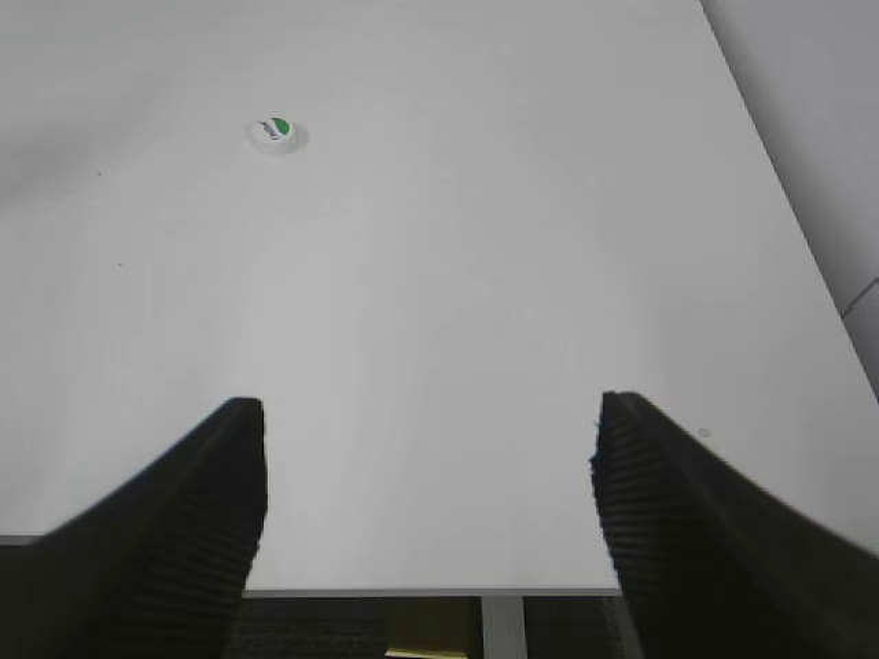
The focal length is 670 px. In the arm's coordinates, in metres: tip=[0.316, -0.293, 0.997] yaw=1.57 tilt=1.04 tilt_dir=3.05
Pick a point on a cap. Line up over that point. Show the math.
Cap: pixel (276, 133)
Going straight down, the gripper lands at: (353, 649)
Gap right in the picture ~ -0.073 m
Gap up in the picture ~ 0.331 m
Picture right, in the arm's axes = (cos(yaw), sin(yaw)) = (cos(1.57), sin(1.57)) = (0.001, 1.000)
Picture up, in the arm's axes = (-sin(yaw), cos(yaw)) = (-1.000, 0.001)
Move = gap right * picture right + gap up * picture up = -0.073 * (0.001, 1.000) + 0.331 * (-1.000, 0.001) = (-0.331, -0.073) m
Goal = tip + move = (0.316, -0.293) + (-0.331, -0.073) = (-0.015, -0.366) m
Distance to move = sqrt((-0.331)**2 + (-0.073)**2) = 0.339 m
Lined up to begin with (within 0.02 m)? 0.339 >= 0.02, so no
